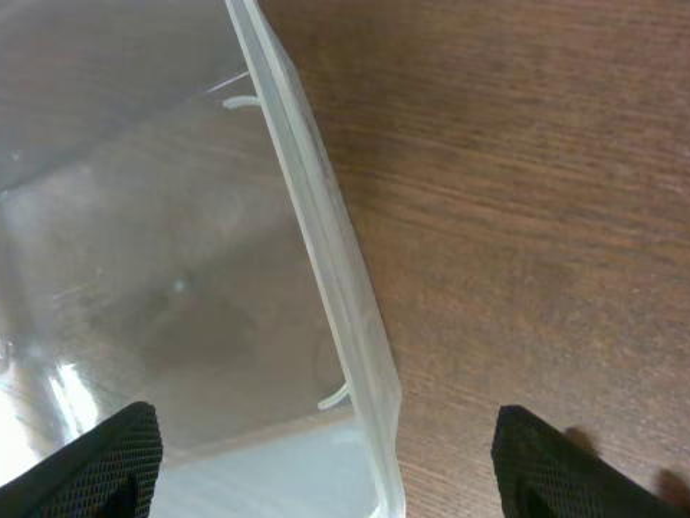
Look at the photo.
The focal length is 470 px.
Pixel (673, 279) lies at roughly 0.18 m from the camera.
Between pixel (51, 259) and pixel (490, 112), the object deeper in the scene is pixel (51, 259).
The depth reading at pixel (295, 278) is 0.21 m.
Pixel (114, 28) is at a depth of 0.23 m.
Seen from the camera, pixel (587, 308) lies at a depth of 0.18 m.
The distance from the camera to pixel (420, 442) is 0.20 m.
